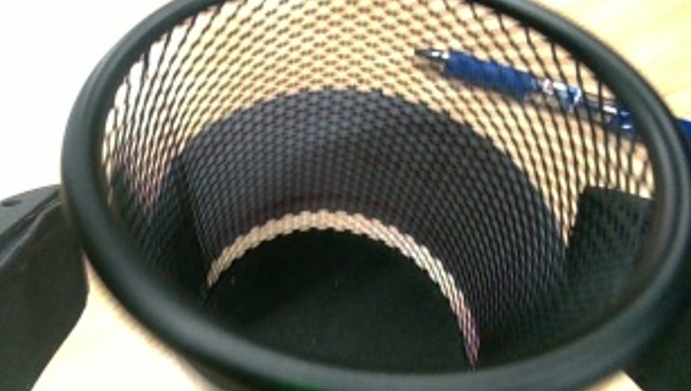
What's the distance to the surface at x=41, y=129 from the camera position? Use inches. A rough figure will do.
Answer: 8 in
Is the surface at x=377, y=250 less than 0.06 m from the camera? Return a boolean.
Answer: false
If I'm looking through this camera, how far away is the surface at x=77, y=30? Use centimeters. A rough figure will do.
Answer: 24 cm
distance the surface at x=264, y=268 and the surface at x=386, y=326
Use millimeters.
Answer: 40 mm
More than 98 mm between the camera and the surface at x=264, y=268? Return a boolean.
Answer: true
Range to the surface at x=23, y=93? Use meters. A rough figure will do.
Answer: 0.21 m
